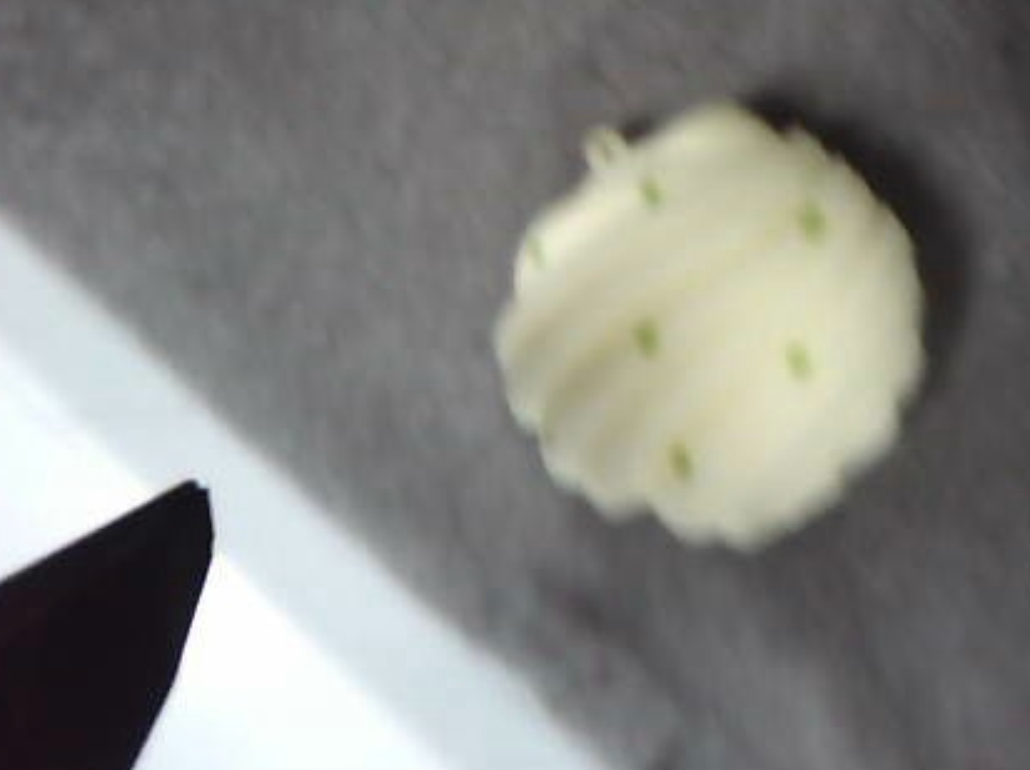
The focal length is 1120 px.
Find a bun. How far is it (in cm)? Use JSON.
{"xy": [712, 320], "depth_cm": 14.4}
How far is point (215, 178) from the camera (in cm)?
18.2
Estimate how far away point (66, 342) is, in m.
0.189
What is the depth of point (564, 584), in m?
0.175
